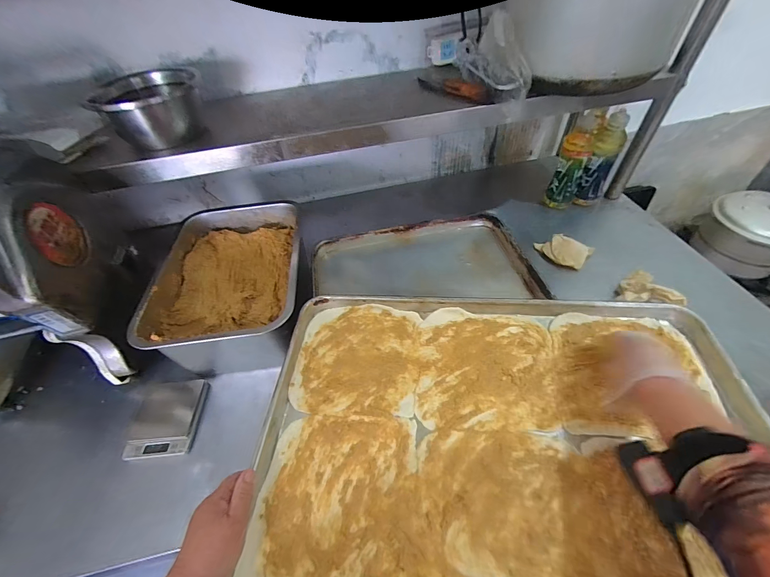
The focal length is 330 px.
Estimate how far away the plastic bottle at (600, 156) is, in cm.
81.5
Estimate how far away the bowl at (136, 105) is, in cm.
62.1
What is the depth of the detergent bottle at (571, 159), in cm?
82.8
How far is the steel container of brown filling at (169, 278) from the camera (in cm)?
65.9
